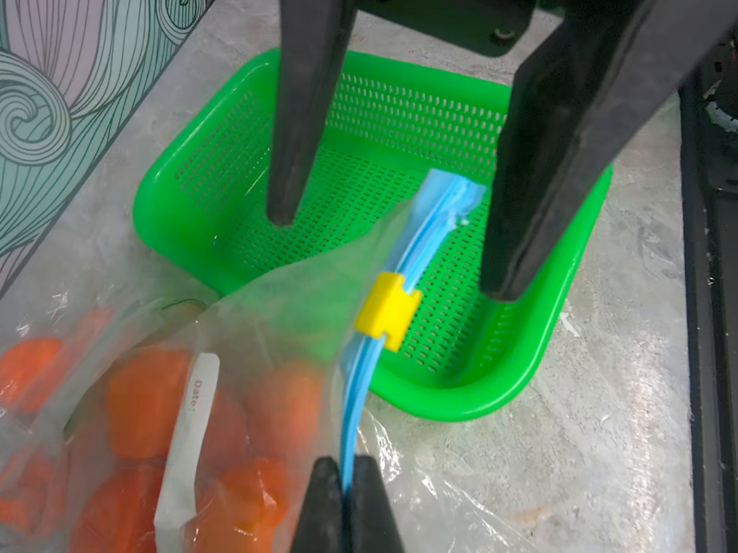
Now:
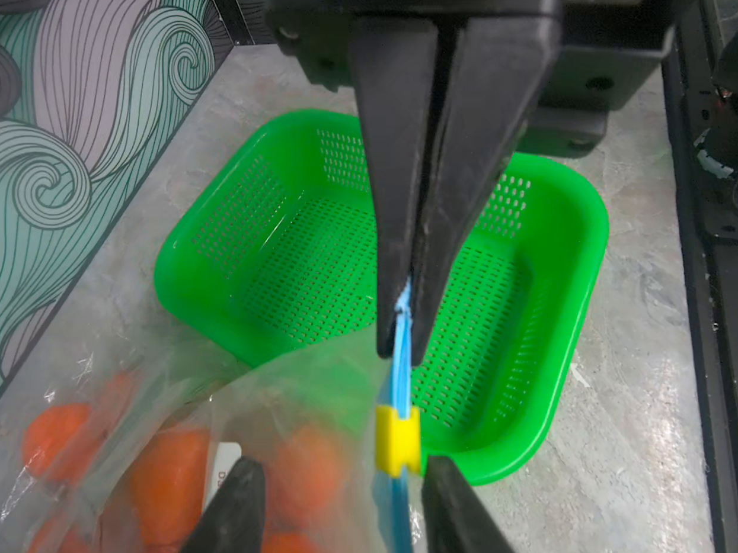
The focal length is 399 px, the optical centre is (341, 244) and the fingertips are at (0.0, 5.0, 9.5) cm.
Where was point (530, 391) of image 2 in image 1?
[519, 333]
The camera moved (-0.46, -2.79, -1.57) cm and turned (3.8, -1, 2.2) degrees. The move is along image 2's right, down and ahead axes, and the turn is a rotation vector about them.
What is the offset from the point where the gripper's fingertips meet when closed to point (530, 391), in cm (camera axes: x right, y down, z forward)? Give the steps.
Same point in image 1: (519, 333)
Lens distortion: small, but non-square pixels can throw off triangulation
Estimated depth ~ 26.6 cm
Right of the camera ~ 12.7 cm
Down from the camera ~ 9.2 cm
From the fingertips = (right, down, depth) - fingertips = (12.7, 9.2, 26.6) - (0.0, 5.0, 9.5) = (12.7, 4.2, 17.1) cm
Between the fingers? no
